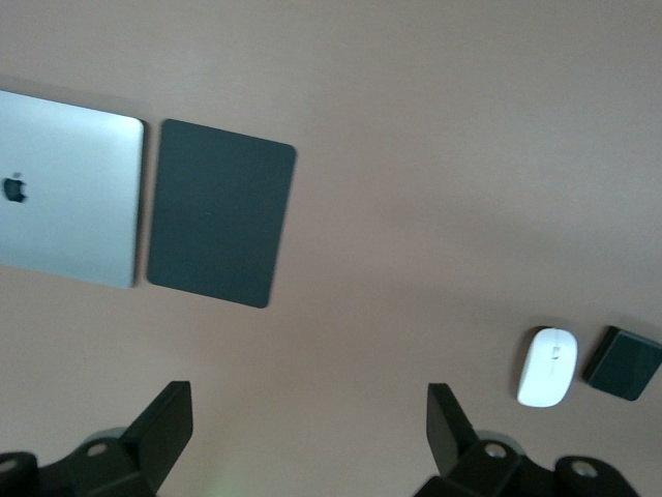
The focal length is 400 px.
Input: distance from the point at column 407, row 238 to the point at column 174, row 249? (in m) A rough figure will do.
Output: Estimated: 0.29 metres.
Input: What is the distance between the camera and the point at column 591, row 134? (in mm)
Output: I'd estimate 452 millimetres.
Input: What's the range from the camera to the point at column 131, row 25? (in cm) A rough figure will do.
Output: Roughly 44 centimetres.
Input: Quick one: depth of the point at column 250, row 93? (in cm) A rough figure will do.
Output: It's 45 centimetres away.
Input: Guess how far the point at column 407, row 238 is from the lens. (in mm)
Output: Approximately 490 millimetres.
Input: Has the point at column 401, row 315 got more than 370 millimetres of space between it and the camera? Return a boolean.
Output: True
